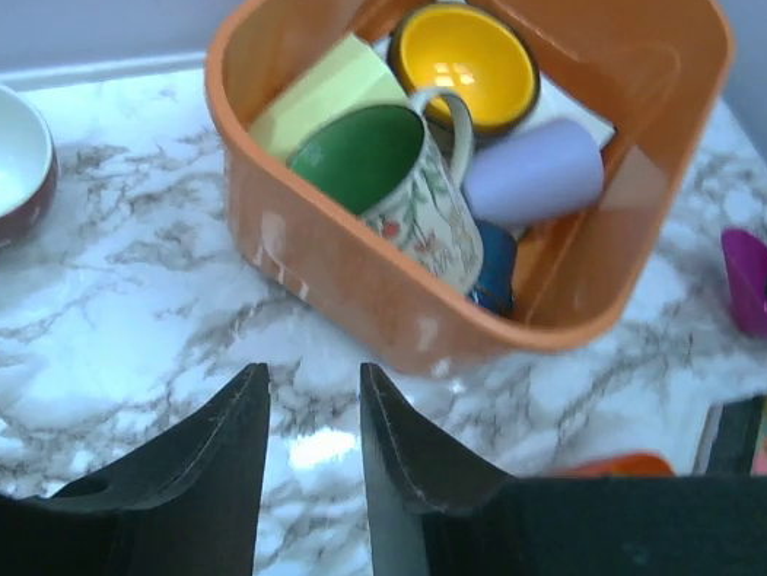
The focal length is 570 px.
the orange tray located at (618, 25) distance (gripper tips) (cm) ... 42.2
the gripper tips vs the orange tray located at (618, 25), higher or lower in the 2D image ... lower
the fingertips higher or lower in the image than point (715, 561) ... higher
